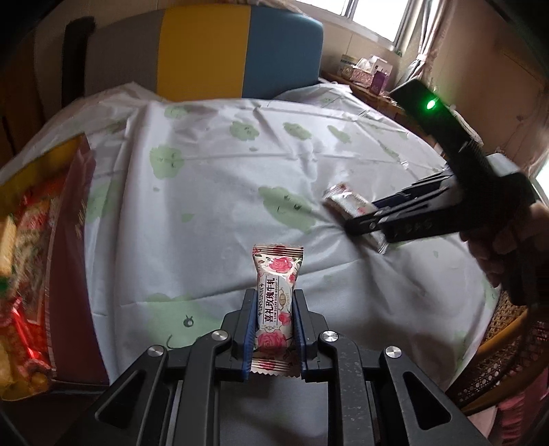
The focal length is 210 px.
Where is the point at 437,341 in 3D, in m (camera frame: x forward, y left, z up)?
(0.135, -0.155, -0.096)

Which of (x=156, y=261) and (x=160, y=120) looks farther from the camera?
(x=160, y=120)

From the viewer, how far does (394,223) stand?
121 mm

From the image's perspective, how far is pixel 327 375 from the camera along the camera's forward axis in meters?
0.065

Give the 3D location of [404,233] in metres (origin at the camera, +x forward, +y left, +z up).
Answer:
(0.117, -0.085, 0.004)

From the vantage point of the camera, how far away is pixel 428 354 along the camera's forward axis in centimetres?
12.7

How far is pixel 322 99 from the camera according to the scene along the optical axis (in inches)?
28.42

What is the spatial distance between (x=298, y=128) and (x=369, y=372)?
353 millimetres

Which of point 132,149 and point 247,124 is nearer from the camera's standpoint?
point 132,149

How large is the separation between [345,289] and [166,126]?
0.309 metres

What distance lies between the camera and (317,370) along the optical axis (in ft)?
0.211

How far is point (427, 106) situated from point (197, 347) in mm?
172

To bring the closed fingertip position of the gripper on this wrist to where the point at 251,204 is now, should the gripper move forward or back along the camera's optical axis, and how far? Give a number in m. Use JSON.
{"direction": "forward", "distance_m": 0.060}

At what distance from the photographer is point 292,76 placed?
740mm

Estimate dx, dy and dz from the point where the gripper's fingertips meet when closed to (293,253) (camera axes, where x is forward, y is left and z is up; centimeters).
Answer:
(0.4, -1.4, 2.6)

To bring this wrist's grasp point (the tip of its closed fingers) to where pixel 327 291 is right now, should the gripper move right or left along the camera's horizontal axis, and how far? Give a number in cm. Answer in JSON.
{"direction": "right", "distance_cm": 4.1}

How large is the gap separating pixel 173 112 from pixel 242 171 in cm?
20.2

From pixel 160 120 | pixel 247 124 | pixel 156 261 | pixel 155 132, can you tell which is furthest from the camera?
pixel 247 124

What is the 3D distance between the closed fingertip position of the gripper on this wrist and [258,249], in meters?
0.030

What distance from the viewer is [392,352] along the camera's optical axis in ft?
0.204

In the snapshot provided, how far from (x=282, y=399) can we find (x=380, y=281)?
0.409 feet

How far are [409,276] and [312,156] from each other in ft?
0.644

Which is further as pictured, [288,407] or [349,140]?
[349,140]

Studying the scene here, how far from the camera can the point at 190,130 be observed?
0.254 m

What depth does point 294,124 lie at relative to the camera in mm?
329

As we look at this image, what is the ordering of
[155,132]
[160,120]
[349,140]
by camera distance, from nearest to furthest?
[155,132] < [160,120] < [349,140]

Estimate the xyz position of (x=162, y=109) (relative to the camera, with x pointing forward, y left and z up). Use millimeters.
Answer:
(268, 184, 218)
